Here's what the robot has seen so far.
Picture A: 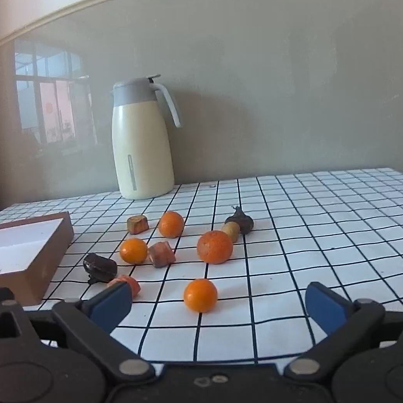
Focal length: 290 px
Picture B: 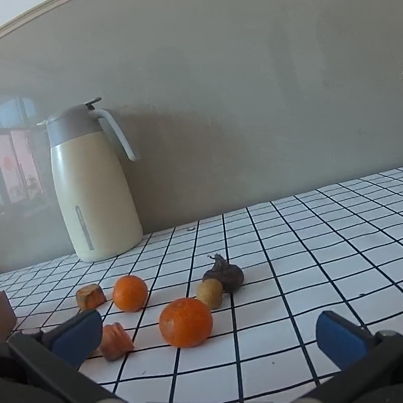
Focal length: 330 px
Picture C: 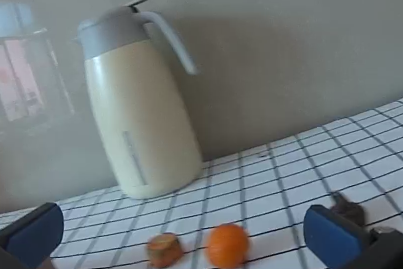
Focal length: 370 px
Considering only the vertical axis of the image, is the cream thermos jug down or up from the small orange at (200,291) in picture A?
up
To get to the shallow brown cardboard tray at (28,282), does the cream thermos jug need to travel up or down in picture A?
down
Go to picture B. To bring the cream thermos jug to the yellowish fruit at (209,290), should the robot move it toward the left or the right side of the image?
right
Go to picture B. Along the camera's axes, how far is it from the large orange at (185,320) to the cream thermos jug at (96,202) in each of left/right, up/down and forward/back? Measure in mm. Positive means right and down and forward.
[-168, -115, 277]
